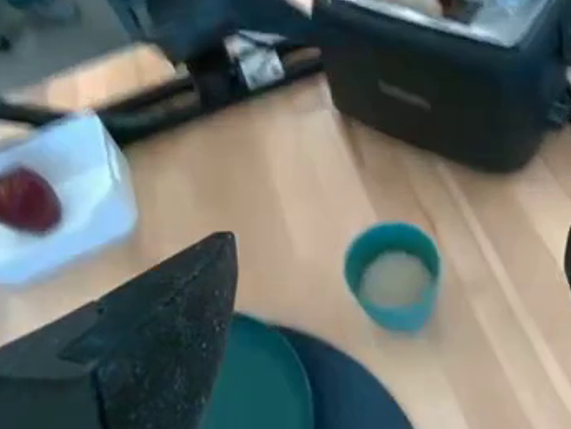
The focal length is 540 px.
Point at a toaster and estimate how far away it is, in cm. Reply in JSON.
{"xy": [449, 80], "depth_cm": 48.4}
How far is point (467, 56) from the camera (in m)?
0.46
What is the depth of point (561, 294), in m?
0.50
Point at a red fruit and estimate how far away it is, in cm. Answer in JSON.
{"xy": [20, 202], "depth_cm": 59.4}
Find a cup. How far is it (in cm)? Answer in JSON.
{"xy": [390, 236], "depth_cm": 46.5}
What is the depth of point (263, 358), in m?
0.50
